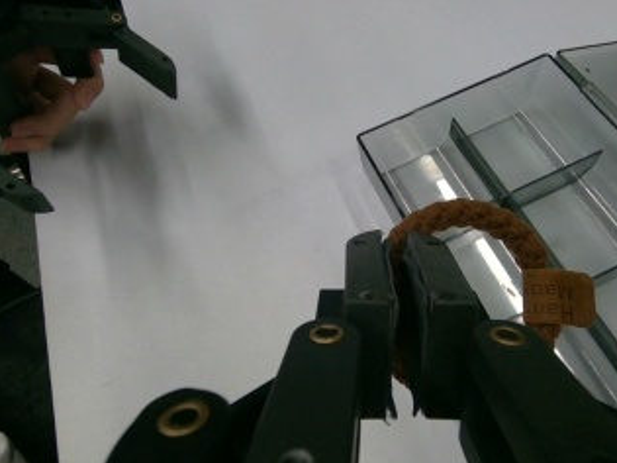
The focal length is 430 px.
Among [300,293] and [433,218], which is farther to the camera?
[300,293]

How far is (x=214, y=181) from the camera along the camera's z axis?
30.2cm

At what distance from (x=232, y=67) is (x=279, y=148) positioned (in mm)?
96

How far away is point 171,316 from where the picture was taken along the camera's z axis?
0.866ft

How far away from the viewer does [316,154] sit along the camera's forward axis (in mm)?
293

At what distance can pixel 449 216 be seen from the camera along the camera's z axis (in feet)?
0.291

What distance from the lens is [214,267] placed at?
0.272m

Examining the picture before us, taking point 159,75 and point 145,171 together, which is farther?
point 145,171

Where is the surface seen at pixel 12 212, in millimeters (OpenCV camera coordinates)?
(-836, -53, 1287)

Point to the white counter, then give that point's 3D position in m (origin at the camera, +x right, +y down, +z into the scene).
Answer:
(228, 242), at (-0.050, 0.007, 0.278)

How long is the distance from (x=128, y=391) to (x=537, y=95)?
306 millimetres

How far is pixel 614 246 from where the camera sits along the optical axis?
8.64 inches

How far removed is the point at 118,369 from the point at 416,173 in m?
0.213

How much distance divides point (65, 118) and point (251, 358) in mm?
209

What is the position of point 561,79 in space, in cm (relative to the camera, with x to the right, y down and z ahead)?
(14.9, -8.9, 23.7)

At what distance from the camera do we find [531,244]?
8.6 cm

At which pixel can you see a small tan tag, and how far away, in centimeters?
(559, 297), 8.2 centimeters

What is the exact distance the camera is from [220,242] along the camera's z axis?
0.279 metres

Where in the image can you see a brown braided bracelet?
[480, 222]

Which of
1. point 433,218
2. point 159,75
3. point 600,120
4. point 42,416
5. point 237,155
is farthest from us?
point 42,416
